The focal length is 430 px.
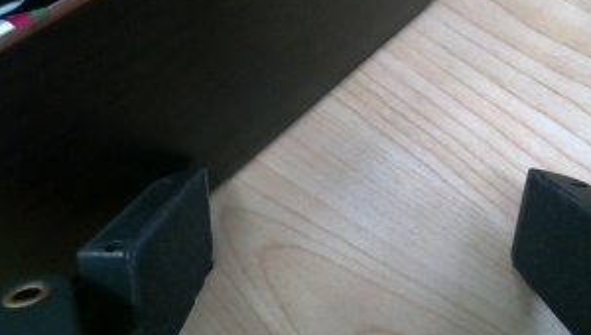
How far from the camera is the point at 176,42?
73 millimetres

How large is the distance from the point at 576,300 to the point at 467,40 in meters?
0.09

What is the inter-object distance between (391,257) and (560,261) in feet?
0.12

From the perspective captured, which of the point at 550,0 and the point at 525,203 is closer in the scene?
the point at 525,203

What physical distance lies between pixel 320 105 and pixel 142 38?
65 mm

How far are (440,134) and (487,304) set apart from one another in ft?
0.15

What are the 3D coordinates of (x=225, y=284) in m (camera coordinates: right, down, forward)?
(-0.016, 0.028, 0.101)

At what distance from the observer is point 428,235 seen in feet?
0.34

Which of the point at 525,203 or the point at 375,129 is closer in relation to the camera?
the point at 525,203

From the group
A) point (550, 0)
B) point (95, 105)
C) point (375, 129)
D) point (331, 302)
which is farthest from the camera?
point (550, 0)

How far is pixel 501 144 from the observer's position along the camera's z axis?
0.377 feet

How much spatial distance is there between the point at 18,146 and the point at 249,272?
0.06 meters

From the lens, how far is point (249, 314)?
97 mm

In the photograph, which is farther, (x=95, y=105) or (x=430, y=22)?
(x=430, y=22)

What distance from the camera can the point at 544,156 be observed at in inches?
4.41

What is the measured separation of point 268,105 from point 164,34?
3.8 centimetres

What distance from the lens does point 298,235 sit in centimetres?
10.6

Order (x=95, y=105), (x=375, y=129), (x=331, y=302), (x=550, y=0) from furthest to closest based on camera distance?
1. (x=550, y=0)
2. (x=375, y=129)
3. (x=331, y=302)
4. (x=95, y=105)

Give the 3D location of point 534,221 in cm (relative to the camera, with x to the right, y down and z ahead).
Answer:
(4.7, 1.1, 8.0)

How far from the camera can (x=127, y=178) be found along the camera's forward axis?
83 millimetres

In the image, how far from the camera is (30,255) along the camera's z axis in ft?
0.25

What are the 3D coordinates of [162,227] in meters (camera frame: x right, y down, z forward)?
(-0.020, 0.009, 0.065)

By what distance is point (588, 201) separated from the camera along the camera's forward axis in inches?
2.70
